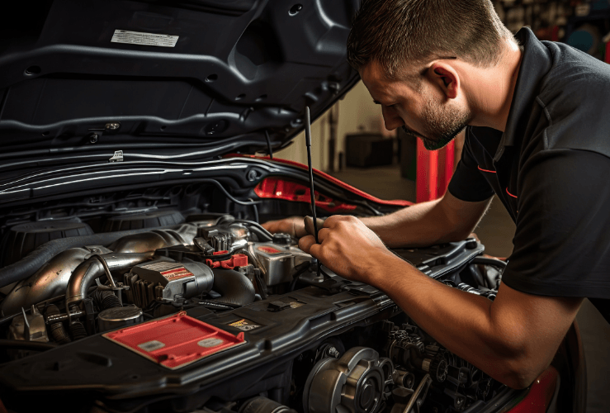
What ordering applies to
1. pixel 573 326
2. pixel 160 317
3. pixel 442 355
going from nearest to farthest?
pixel 160 317 < pixel 442 355 < pixel 573 326

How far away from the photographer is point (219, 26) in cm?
148

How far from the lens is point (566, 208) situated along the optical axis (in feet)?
2.87

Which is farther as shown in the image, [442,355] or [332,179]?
[332,179]

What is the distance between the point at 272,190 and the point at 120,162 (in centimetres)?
72

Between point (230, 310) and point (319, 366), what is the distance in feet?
0.71

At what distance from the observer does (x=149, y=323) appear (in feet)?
3.08

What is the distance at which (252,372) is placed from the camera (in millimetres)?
874

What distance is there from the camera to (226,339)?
2.91 feet

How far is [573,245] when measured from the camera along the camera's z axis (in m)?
0.88

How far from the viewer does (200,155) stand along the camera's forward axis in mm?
1927

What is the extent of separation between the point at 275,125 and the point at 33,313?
50.6 inches

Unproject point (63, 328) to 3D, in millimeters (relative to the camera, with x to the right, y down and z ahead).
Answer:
(-485, 245, 1033)

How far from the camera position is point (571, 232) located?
2.88 feet

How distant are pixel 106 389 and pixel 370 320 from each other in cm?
58

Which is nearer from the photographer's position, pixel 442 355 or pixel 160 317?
pixel 160 317

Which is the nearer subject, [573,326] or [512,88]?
[512,88]

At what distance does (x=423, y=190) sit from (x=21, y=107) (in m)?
3.11

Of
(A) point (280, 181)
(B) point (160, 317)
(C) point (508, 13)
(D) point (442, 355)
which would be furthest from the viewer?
(C) point (508, 13)

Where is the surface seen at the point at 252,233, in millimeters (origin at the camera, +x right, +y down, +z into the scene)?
(-168, 87, 1657)

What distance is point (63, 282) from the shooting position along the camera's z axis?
122cm

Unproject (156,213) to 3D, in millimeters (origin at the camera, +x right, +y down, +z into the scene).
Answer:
(-517, 24, 1787)

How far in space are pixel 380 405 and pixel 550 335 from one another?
15.1 inches
